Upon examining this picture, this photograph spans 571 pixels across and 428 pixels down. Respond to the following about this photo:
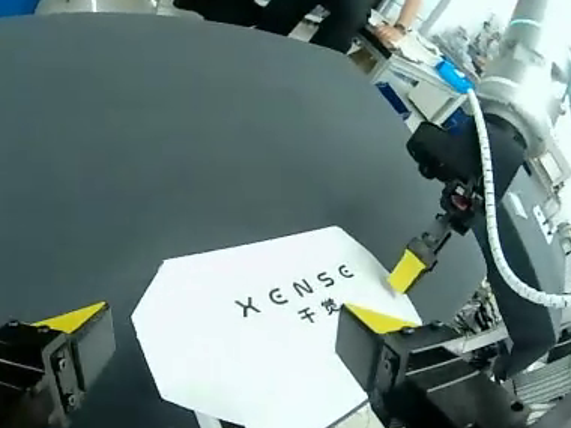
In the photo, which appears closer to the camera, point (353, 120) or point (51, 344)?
point (51, 344)

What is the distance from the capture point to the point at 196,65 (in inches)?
17.87

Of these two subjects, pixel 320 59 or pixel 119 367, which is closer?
pixel 119 367

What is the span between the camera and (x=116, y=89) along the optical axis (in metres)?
0.346

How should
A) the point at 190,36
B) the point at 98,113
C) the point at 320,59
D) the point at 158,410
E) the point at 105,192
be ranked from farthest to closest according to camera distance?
the point at 320,59, the point at 190,36, the point at 98,113, the point at 105,192, the point at 158,410

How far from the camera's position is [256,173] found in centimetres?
38.6

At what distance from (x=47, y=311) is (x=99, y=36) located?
43.2 centimetres

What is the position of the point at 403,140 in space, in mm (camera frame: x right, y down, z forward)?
(273, -161, 675)

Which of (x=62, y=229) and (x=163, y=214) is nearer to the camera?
(x=62, y=229)

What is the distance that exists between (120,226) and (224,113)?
229mm

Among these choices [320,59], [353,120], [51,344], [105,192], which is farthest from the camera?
[320,59]

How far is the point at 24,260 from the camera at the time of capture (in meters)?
0.198

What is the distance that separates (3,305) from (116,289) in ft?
0.336

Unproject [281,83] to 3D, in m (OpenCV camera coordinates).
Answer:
(0.000, -0.235, 0.540)

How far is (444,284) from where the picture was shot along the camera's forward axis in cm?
47.6

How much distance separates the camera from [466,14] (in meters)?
3.305

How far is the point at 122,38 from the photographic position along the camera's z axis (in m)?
0.410

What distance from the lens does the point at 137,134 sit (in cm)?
32.6

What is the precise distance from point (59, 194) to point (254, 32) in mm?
564

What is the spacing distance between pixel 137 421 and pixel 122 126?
0.308m

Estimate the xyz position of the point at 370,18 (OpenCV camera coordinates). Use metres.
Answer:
(0.485, -0.982, 1.374)

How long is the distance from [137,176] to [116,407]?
226mm

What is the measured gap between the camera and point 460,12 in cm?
325.4
